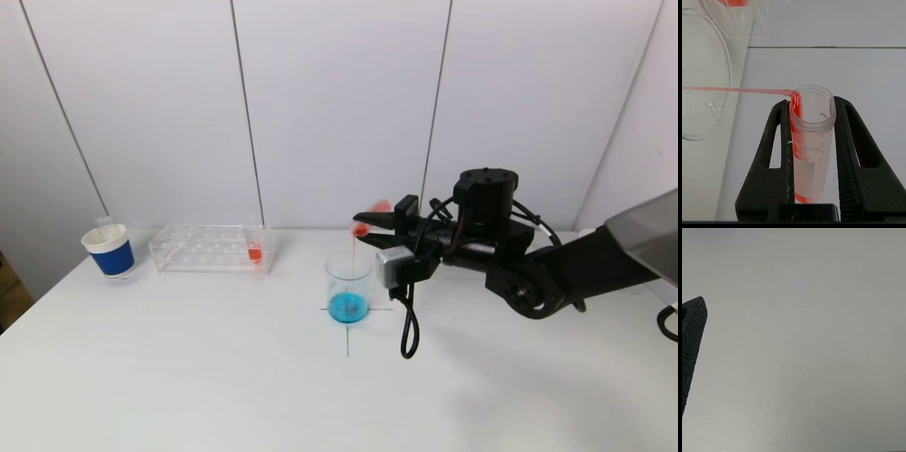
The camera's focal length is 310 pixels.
Query: Who's closer to the camera, the table seen at (809, 326) or the surface at (902, 449)?
Result: It looks like the surface at (902, 449) is nearer.
Query: What's the depth of the surface at (804, 380) in this frame?
Result: The surface at (804, 380) sits about 25.6cm away.
Query: Farther one, the surface at (751, 376) or the surface at (744, 441)?
Result: The surface at (751, 376) is more distant.
Query: Given 50cm, is the surface at (726, 405) nearer the camera than that? Answer yes or no.
Result: Yes
Query: Quick one: depth of the surface at (759, 356)?
Result: The surface at (759, 356) sits about 28.0cm away.
Query: What is the depth value of the surface at (894, 376)?
Result: That's 24.7cm.
Query: How far would I have to move to get from the surface at (726, 405) to the table seen at (809, 326) in a straight line?
Result: It comes to 10.5cm.
